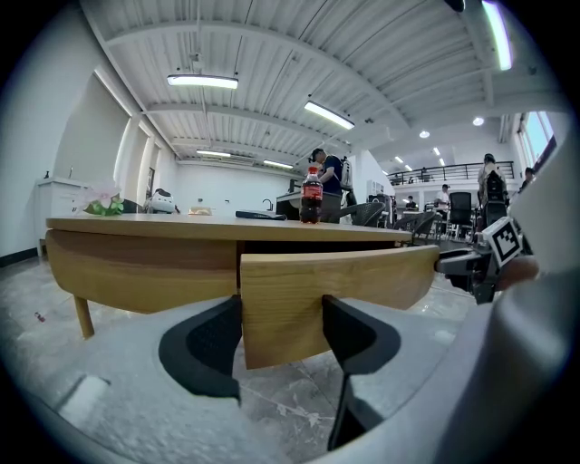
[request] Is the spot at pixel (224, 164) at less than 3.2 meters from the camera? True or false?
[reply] False
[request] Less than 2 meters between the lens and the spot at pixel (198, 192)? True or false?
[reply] False
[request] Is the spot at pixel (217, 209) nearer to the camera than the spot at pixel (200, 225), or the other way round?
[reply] The spot at pixel (200, 225)
